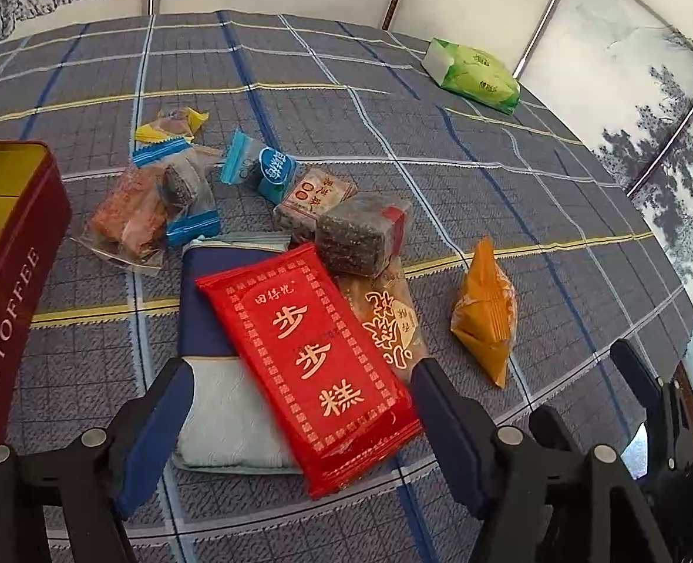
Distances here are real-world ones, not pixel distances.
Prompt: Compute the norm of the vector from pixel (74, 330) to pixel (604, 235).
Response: 0.518 m

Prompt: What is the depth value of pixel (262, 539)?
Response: 0.120 m

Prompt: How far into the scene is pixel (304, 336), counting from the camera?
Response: 0.149 m

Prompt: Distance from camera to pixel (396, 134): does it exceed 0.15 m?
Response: yes

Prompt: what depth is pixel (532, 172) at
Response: 0.379 m

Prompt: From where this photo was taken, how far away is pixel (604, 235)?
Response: 0.367 m

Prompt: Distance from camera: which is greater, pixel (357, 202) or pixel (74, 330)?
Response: pixel (357, 202)

